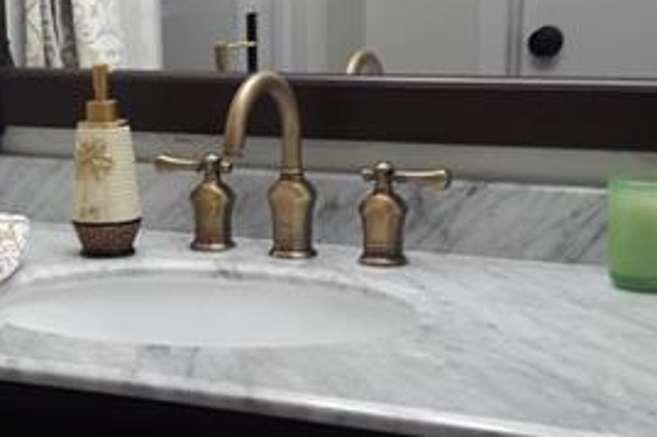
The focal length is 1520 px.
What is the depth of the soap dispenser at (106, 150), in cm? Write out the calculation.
Endpoints: (105, 66), (104, 258)
Physical size ≈ 21.3 cm
Size in the image = √((105 − 104)² + (258 − 66)²) = 192 px
Distance = focal length × physical size / size in the image = 1520 × 21.3 / 192 = 168.6 cm
